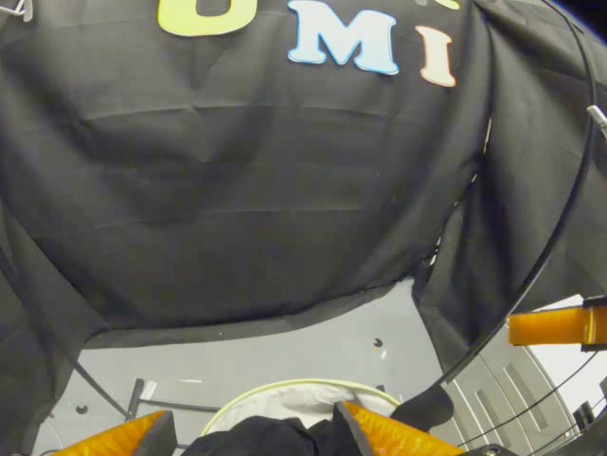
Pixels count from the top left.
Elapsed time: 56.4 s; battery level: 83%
Q: distance camera the spot at (241, 347)
Round it.
A: ~1.03 m
Q: the depth at the laundry hamper at (297, 389)? Round it.
A: ~0.53 m
Q: Please tell me the depth of the grey floor at (251, 365) as seen from the camera. Round it.
A: ~0.97 m
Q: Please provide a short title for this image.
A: Robot Gripper Before a Black Backdrop
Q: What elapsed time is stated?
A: The stated elapsed time is 56.4 s.
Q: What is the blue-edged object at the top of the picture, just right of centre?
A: A letter M.
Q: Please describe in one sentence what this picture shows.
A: A gripper with orange fingers is positioned near dark fabric and a pale, round-rimmed container, with a black cloth backdrop bearing colourful letters behind them.
